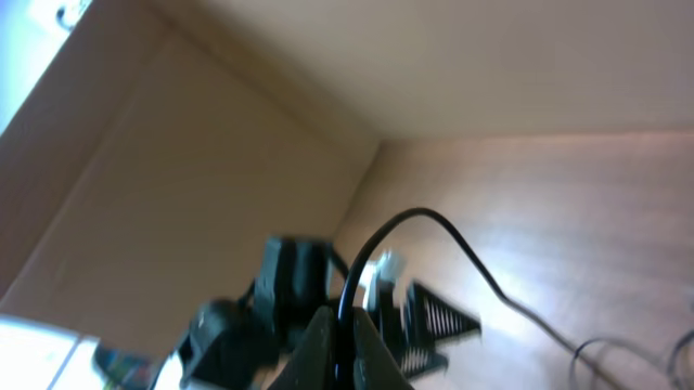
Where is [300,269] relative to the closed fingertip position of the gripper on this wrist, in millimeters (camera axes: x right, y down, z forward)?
(-42, 40, 256)

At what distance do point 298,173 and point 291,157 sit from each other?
0.05 m

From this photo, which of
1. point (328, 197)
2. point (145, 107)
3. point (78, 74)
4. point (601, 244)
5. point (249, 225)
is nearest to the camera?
point (601, 244)

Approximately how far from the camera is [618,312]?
46.9 centimetres

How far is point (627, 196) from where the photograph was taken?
52.7cm

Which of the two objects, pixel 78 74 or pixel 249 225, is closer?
pixel 78 74

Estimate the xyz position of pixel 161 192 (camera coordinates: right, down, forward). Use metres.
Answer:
(-0.400, -0.004, 0.769)

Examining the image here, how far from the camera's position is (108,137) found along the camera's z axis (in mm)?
703

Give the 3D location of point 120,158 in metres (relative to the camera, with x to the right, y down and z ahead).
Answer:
(-0.458, -0.073, 0.718)

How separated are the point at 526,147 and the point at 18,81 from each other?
6.546 feet

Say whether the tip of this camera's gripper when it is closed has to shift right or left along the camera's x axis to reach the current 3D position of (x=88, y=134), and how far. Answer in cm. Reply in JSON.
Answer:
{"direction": "left", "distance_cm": 49.9}

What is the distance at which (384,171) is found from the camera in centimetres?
100.4

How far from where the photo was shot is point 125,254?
74.2cm

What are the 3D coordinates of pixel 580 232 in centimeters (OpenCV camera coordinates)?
(37.4, 6.0, 55.1)

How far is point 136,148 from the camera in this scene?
2.406 feet

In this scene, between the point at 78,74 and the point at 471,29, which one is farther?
the point at 78,74

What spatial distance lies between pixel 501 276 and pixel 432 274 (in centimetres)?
14.5

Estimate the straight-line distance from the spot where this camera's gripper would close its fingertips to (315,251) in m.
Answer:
0.26

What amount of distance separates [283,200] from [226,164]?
6.99 inches

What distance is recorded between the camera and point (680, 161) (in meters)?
0.50

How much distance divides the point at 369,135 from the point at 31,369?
1.89 metres

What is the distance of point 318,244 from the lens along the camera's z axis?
360mm

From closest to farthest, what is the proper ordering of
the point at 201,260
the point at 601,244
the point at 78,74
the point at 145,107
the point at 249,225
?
the point at 601,244 < the point at 78,74 < the point at 145,107 < the point at 201,260 < the point at 249,225

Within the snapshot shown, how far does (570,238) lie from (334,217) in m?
0.61

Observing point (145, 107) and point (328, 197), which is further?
point (328, 197)

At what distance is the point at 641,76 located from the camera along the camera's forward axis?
0.47 meters

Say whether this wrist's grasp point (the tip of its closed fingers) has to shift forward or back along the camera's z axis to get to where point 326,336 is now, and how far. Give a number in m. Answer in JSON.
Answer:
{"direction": "back", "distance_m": 0.022}
